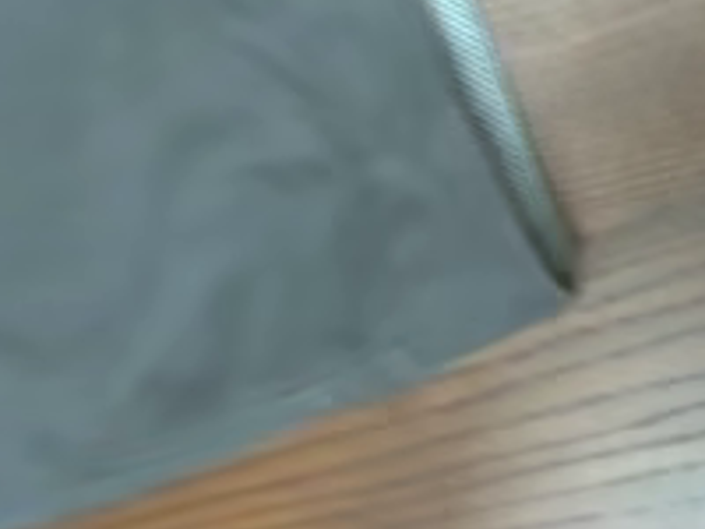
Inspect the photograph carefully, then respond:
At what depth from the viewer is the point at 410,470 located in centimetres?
36.6

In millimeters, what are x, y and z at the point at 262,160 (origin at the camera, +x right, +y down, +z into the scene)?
(-28, -32, 348)

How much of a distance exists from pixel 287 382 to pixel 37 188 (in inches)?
4.11

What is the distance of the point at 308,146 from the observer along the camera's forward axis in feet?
1.124

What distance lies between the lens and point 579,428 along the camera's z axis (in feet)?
1.132

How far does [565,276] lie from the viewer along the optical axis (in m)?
0.332

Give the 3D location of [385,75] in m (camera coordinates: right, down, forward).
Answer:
(0.010, -0.055, 0.330)

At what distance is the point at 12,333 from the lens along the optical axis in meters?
0.394

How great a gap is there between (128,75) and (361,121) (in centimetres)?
7.7

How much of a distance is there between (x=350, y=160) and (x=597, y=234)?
0.074m

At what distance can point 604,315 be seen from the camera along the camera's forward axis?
332 millimetres

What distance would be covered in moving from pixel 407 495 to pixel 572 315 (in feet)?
0.268

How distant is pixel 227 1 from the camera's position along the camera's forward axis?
33.7 cm

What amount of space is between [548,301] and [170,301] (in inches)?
4.75

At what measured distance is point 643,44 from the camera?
306 mm

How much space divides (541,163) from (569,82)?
2.4 centimetres

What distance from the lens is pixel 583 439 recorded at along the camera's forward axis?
0.345 meters

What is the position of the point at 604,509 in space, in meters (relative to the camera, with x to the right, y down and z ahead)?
(0.075, 0.072, 0.350)
